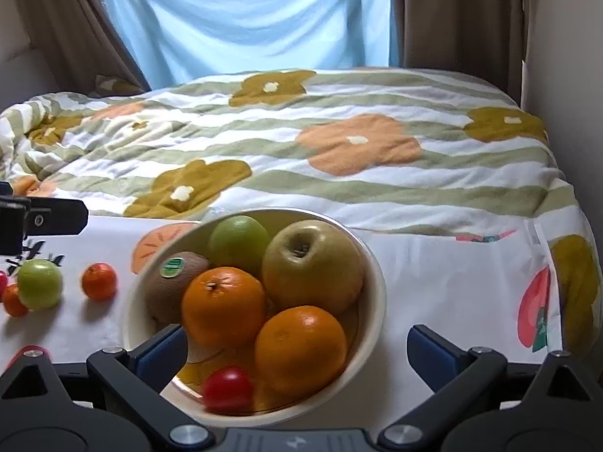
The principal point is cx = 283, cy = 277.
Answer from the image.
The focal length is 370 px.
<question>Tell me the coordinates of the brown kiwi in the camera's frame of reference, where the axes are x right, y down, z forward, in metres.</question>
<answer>(-0.096, 0.029, 0.268)</answer>
